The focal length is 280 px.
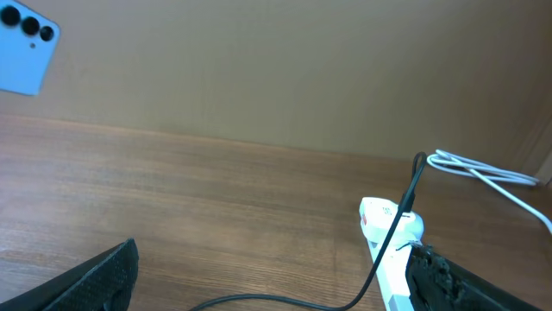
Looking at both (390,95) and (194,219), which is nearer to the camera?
(194,219)

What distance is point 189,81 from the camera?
59.7 centimetres

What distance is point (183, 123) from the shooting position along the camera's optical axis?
25.19 inches

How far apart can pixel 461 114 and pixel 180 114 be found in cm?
60.6

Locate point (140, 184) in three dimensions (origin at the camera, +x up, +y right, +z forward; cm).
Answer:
(-4.8, -21.5, 45.0)

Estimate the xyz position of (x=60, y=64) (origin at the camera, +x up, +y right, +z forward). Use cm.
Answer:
(19.6, -46.2, 60.2)

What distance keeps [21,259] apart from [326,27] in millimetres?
565

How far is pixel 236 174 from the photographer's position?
0.50 meters

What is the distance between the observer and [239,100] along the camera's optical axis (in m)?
0.61

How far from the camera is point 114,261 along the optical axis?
8.0 cm

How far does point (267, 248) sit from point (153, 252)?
0.14 meters

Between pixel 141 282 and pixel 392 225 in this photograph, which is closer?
pixel 141 282

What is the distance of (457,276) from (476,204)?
1.716ft

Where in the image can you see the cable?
(272, 297)

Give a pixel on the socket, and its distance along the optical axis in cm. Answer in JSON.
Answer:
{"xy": [377, 221], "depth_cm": 33.8}

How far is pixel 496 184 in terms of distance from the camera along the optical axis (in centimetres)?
56.3

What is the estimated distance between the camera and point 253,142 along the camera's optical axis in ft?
2.11

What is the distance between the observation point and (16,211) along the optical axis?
1.208 feet

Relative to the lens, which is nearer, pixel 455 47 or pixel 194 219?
pixel 194 219
